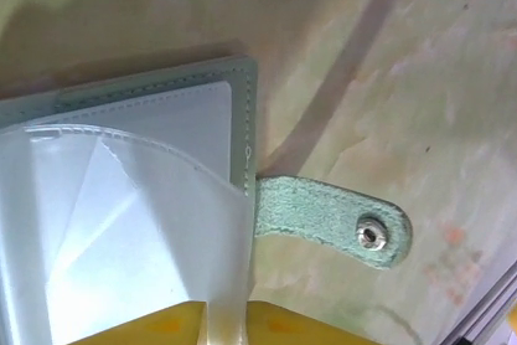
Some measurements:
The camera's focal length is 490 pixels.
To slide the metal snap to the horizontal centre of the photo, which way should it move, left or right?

left

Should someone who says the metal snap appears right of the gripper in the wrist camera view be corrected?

no

